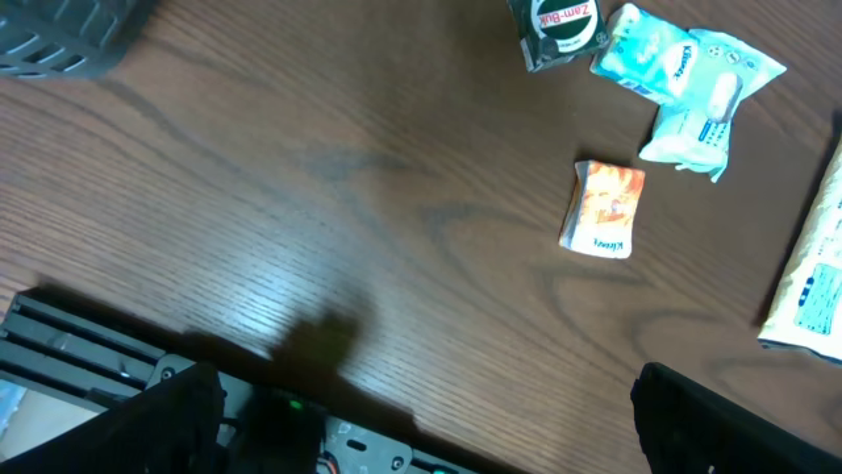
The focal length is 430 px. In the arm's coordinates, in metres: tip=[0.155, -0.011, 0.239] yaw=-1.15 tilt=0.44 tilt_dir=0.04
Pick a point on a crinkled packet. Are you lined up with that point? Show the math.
Crinkled packet: at (609, 184)
Where the gripper would land: (368, 263)
Error right in the picture ≈ 0.185 m
Error up in the picture ≈ 0.064 m
Picture right, in the arm's axes = (cos(yaw), sin(yaw)) = (cos(-1.15), sin(-1.15)) = (0.408, -0.913)
Picture up, in the arm's axes = (-sin(yaw), cos(yaw)) = (0.913, 0.408)
Move = error right · picture right + error up · picture up = 0.185 · (0.408, -0.913) + 0.064 · (0.913, 0.408) = (0.134, -0.143) m
New position = tip + move = (0.155, -0.011) + (0.134, -0.143) = (0.289, -0.154) m
Length of the move = √(0.134² + (-0.143)²) = 0.196 m
Lined up (within 0.02 m)? 0.196 ≥ 0.02, so no
